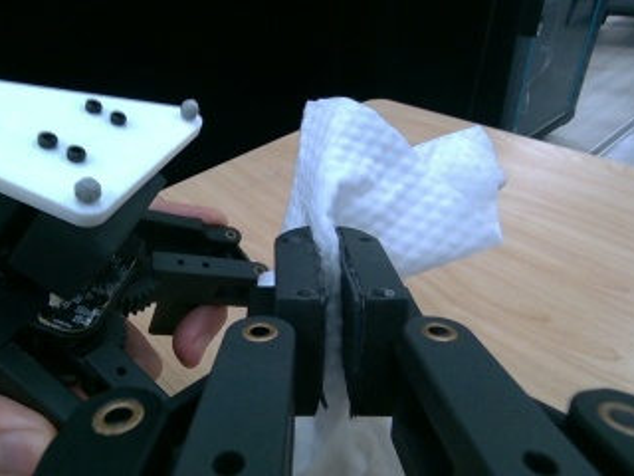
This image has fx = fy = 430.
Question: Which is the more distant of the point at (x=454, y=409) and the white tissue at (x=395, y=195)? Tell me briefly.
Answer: The more distant is the white tissue at (x=395, y=195).

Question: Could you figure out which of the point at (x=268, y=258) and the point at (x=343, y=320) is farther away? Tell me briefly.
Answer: My answer is the point at (x=268, y=258).

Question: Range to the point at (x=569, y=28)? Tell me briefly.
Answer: Depth: 154.0 centimetres.

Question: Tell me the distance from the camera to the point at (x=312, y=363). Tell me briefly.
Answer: The camera is 7.7 centimetres from the point at (x=312, y=363).

